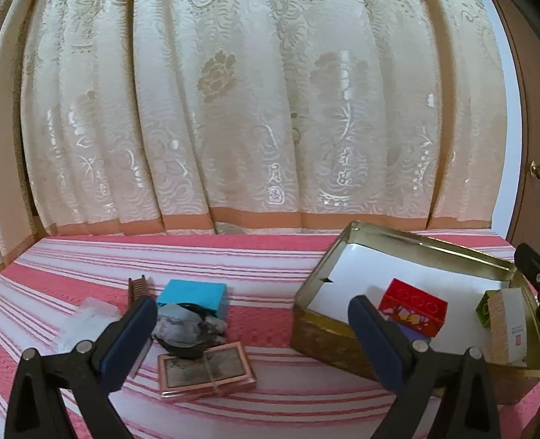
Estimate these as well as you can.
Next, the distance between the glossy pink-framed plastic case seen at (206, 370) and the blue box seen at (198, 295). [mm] About 79 millimetres
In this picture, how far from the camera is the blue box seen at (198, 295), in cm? About 20.5 centimetres
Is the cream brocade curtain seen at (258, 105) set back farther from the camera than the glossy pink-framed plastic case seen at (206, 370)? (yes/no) Yes
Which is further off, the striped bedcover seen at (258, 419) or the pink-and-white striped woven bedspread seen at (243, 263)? The pink-and-white striped woven bedspread
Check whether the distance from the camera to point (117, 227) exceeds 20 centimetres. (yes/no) Yes
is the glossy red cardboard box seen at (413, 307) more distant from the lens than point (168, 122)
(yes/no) No
